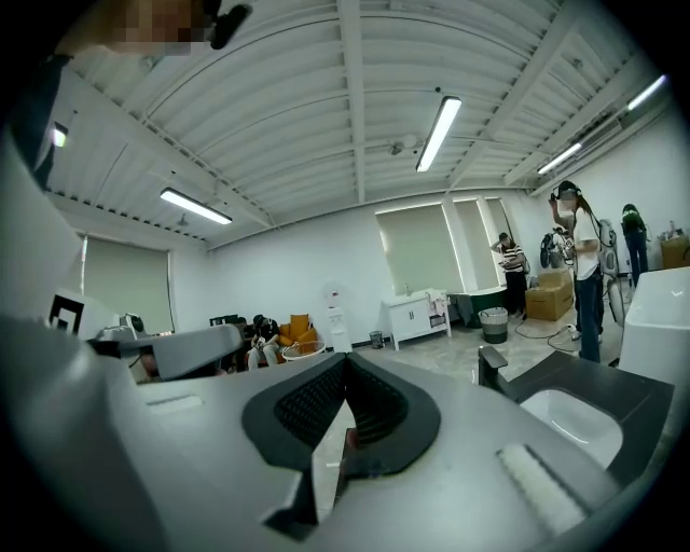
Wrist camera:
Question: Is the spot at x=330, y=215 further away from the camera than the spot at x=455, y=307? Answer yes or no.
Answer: Yes

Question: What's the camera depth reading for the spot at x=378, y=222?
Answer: The spot at x=378, y=222 sits about 10.1 ft away.

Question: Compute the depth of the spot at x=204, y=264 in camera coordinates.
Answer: The depth is 10.2 ft.

